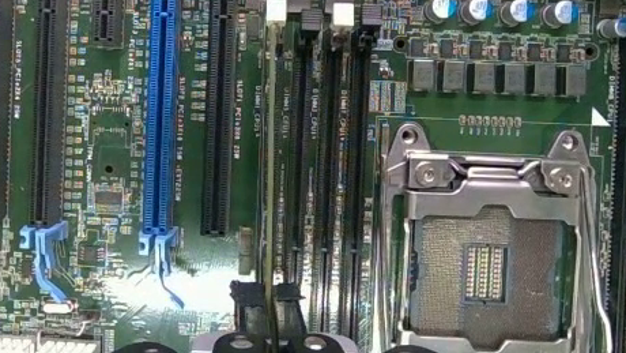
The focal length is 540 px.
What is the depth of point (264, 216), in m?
0.190
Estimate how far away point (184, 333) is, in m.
0.193
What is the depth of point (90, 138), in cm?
19.5
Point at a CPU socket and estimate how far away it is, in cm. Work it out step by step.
Pixel: (486, 263)
Edge pixels: (375, 257), (599, 269)
Apparent size = sqrt((599 - 375)**2 + (269 - 257)**2) = 224 px
Real size ~ 7.7 cm
Distance from the camera = focal length * real size / apparent size = 540 * 7.7 / 224 = 18.6 cm
